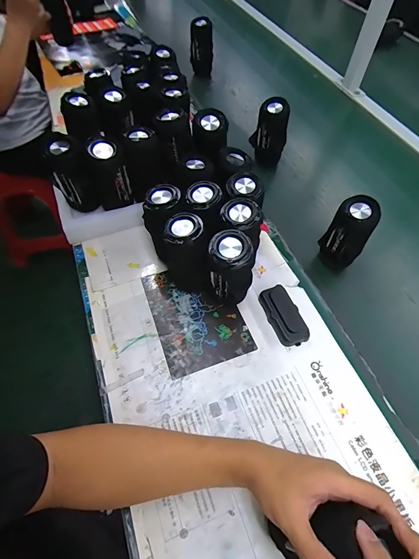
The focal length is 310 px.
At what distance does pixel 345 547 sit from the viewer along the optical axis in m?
0.273

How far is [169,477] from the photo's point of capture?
36.2cm

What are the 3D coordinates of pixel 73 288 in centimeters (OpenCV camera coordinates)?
(-55.7, 3.8, 127.6)

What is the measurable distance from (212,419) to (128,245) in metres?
0.363

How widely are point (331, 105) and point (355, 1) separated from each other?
3.538ft

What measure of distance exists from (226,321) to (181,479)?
0.809 ft

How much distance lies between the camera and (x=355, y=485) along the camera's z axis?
11.74 inches

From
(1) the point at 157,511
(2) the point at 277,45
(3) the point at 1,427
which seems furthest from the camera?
(3) the point at 1,427

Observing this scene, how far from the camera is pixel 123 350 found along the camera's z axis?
50.6cm

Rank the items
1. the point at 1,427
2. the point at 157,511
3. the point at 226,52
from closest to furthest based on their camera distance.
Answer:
1. the point at 157,511
2. the point at 226,52
3. the point at 1,427

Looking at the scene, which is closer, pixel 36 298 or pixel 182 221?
pixel 182 221

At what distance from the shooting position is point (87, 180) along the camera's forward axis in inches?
25.07

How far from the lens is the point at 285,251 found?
2.020 feet

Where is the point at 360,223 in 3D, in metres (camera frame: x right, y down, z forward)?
(0.249, -0.092, 0.514)

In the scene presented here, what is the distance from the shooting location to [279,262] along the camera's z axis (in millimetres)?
602

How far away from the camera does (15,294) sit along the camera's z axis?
4.011 feet

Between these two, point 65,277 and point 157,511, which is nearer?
point 157,511

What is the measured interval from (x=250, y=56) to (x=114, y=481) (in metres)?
1.282

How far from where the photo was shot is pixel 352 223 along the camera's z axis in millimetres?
519

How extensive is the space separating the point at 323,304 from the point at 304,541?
35.2 centimetres

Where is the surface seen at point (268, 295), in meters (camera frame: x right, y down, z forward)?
(0.103, 0.028, 0.547)

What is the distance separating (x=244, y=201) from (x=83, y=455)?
0.408 meters

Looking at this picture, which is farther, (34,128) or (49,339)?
(49,339)
